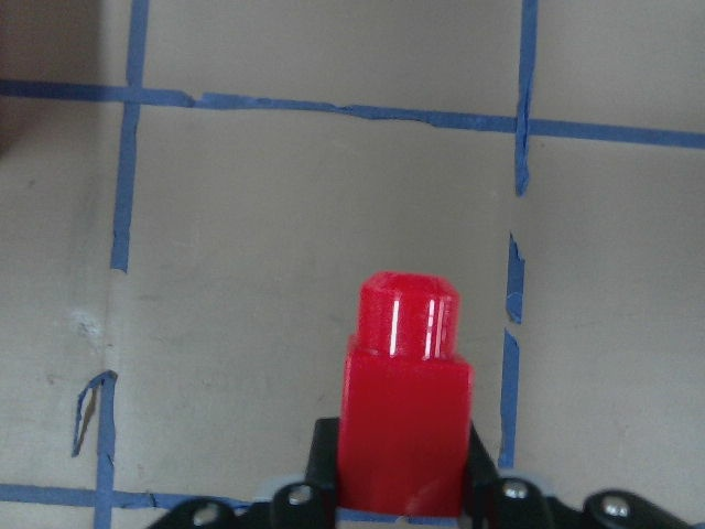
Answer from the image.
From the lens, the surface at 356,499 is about twelve centimetres away.
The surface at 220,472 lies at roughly thirty centimetres from the camera.
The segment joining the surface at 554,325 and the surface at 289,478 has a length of eighteen centimetres.
